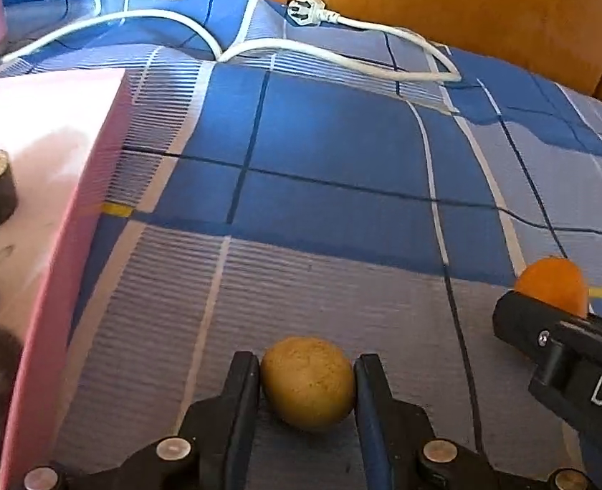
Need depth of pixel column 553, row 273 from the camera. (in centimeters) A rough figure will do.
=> around 15 cm
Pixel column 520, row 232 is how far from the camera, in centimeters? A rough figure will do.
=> around 22 cm
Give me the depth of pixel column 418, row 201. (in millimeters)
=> around 220 mm
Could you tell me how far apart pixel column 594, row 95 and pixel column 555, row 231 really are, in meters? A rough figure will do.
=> around 0.37 m
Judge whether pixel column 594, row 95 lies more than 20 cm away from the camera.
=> yes
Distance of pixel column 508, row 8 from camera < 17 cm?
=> no
